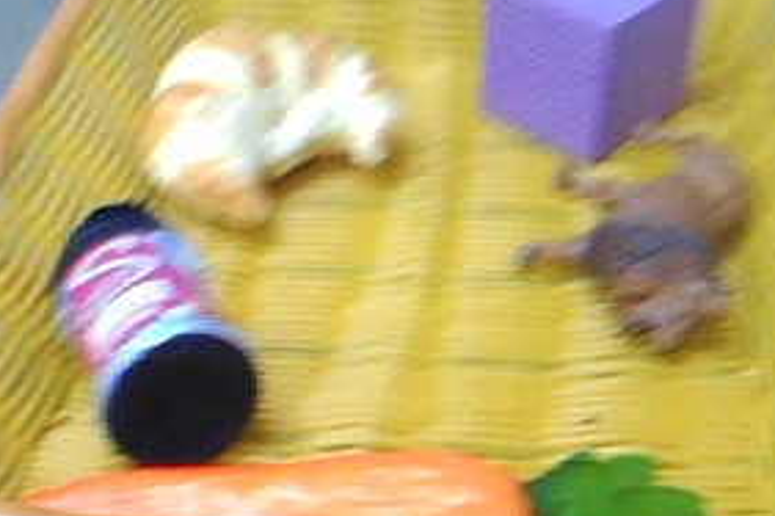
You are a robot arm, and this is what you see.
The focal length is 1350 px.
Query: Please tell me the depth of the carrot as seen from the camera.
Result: 33.0 centimetres.
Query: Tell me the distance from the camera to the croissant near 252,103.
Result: 50.2 centimetres.
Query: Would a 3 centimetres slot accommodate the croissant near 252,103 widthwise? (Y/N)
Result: N.
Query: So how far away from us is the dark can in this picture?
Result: 37.4 centimetres.
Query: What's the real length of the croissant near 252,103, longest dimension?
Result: 9.7 centimetres.
